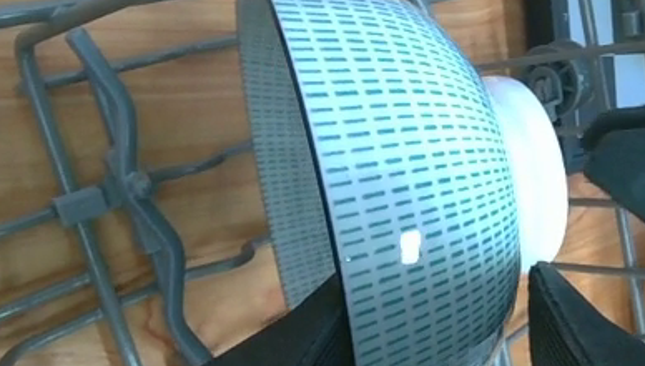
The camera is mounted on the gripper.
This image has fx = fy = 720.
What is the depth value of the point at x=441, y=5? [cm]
About 28.0 cm.
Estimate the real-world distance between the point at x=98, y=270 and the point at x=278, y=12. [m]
My estimate is 0.104 m.
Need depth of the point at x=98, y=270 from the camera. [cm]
19.7 cm from the camera.
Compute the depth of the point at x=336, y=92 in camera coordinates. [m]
Approximately 0.116 m.
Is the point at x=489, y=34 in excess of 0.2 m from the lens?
Yep
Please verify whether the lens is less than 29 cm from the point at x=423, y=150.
Yep
